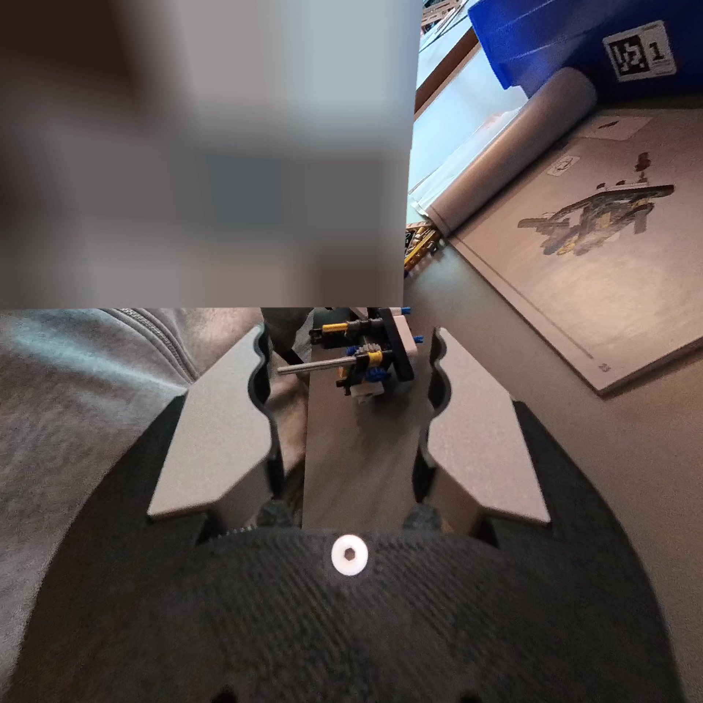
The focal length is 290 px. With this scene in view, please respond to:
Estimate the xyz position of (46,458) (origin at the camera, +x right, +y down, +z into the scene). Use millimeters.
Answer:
(-167, 59, 162)

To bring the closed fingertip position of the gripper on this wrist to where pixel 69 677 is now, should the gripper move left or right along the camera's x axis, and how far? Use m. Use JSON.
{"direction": "left", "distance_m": 0.039}

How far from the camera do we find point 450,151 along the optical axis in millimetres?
391

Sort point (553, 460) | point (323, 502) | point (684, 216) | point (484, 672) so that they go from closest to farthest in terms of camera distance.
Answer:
point (484, 672), point (553, 460), point (684, 216), point (323, 502)

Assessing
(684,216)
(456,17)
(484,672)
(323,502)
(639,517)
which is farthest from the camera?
(456,17)

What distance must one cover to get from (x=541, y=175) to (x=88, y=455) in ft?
1.163

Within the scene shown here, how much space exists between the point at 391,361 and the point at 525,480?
0.122 metres

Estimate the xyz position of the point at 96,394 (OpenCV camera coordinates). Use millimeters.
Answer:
(-166, 28, 192)

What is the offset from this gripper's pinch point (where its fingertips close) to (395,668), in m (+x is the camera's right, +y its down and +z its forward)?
(0.006, 0.056, -0.114)

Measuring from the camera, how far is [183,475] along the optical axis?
0.218 feet

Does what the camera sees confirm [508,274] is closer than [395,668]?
No

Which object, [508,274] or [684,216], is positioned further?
[508,274]

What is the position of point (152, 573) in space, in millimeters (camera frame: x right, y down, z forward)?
(-34, 38, 51)

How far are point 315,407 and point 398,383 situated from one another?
102mm

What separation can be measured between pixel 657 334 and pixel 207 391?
6.49 inches

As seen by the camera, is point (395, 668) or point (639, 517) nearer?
point (395, 668)

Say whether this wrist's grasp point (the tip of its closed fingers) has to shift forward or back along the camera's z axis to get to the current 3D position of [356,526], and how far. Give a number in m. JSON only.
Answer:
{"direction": "forward", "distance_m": 0.019}

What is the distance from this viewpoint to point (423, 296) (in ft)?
0.822

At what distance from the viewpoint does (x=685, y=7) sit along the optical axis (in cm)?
13.6

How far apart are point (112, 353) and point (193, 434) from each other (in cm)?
19.5

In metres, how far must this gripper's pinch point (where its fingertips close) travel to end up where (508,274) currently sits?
0.112

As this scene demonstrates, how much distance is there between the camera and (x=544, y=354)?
14.6 centimetres

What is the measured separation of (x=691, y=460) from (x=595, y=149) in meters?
0.199

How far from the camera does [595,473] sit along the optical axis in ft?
0.351

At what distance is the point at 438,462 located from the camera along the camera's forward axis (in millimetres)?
70

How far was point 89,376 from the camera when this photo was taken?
0.193m

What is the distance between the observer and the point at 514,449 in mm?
73
